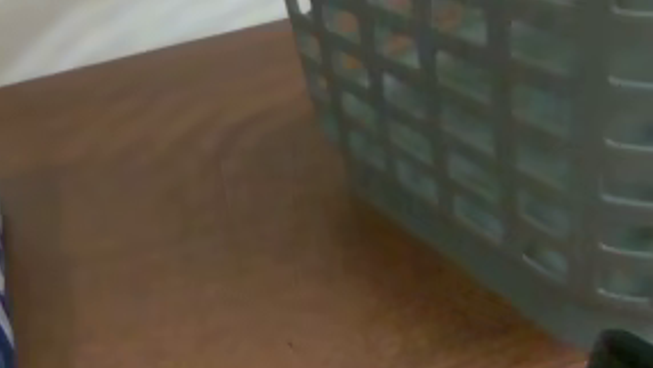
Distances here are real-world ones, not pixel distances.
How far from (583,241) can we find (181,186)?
0.243 m

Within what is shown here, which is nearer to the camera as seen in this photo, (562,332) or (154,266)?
(562,332)

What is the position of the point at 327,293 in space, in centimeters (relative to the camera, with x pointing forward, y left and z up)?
(36.1, 0.1, -5.1)

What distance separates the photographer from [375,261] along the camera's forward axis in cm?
37.6

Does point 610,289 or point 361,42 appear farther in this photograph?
point 361,42

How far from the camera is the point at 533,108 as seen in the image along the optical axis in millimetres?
267

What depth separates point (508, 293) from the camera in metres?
0.344

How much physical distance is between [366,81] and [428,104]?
0.042 metres

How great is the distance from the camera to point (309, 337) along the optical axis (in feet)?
1.112

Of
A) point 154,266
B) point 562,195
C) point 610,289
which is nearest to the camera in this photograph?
point 562,195

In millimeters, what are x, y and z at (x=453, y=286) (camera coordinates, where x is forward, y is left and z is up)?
(358, -56, -46)

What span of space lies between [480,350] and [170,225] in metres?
0.180

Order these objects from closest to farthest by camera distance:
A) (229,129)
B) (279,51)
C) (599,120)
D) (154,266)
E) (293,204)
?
1. (599,120)
2. (154,266)
3. (293,204)
4. (229,129)
5. (279,51)

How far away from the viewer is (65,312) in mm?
363

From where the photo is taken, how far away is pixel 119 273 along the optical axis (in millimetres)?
382

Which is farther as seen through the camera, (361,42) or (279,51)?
(279,51)

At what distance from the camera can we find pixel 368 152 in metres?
0.377

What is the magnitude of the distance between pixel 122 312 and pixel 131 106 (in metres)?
0.212

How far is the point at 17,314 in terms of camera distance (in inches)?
14.35

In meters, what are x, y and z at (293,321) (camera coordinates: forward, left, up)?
(0.347, 0.016, -0.062)

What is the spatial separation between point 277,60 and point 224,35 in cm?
7.5

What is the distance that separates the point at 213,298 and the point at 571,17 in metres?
0.218

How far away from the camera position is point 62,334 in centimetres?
35.0
